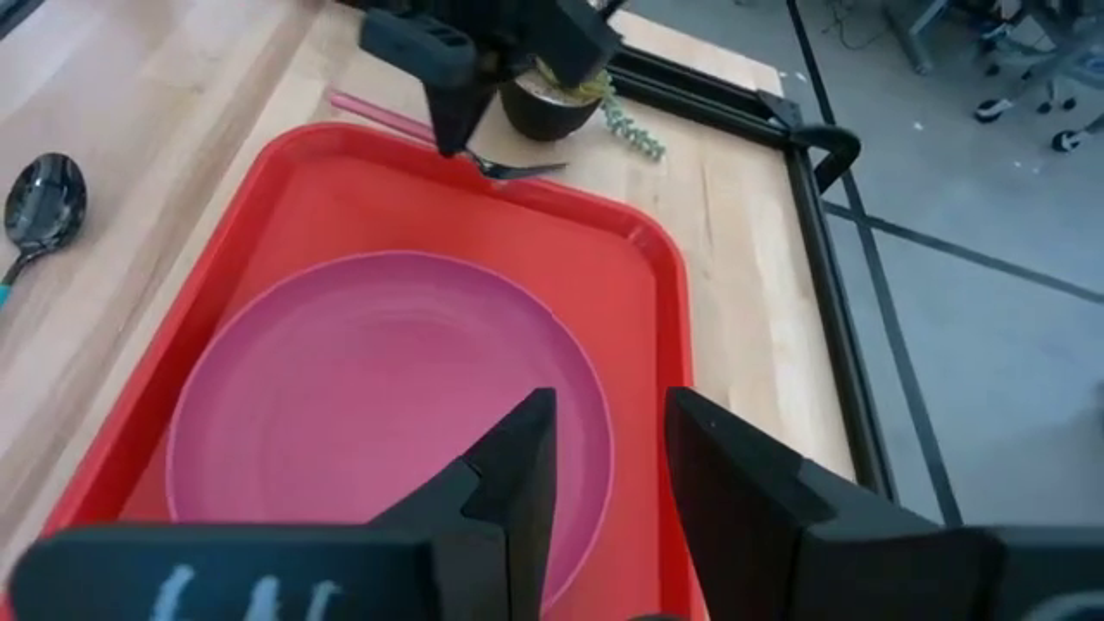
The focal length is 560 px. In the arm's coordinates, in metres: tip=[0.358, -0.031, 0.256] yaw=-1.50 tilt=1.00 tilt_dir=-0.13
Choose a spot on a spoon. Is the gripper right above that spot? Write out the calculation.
Spoon: at (47, 197)
Going straight down, the gripper lands at: (436, 598)
Gap right in the image ≈ -0.267 m
Gap up in the image ≈ 0.202 m
Image right, in the arm's axes = (cos(yaw), sin(yaw)) = (cos(-1.50), sin(-1.50)) = (0.071, -0.997)
Image up, in the arm's axes = (-sin(yaw), cos(yaw)) = (0.997, 0.071)
Move = gap right · image right + gap up · image up = -0.267 · (0.071, -0.997) + 0.202 · (0.997, 0.071) = (0.182, 0.281) m
Goal = tip + move = (0.358, -0.031) + (0.182, 0.281) = (0.540, 0.250) m
Length of the move = √(0.182² + 0.281²) = 0.335 m
Lined up (within 0.02 m)? 0.335 ≥ 0.02, so no
